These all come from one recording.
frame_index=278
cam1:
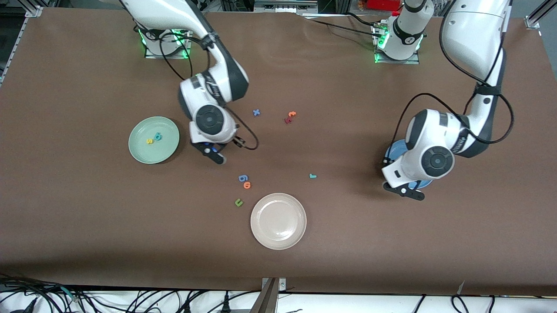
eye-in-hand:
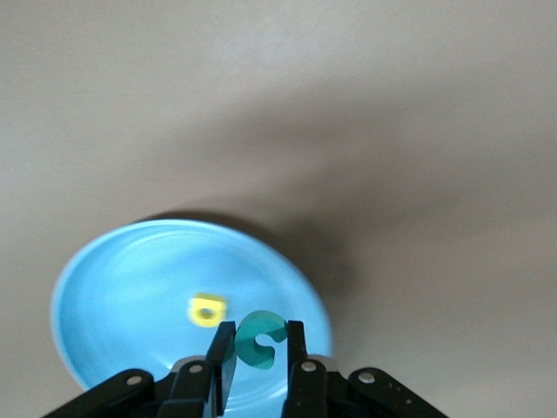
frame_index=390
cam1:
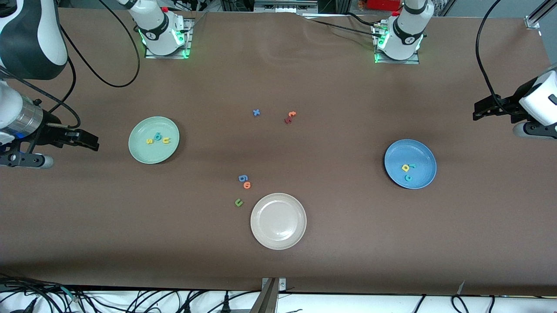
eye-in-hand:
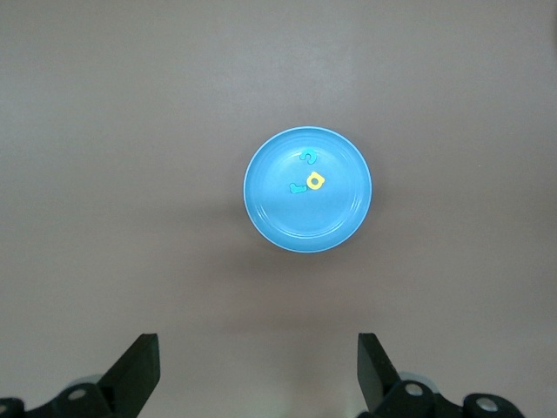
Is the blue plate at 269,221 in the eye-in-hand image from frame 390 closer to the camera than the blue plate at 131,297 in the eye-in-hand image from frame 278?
no
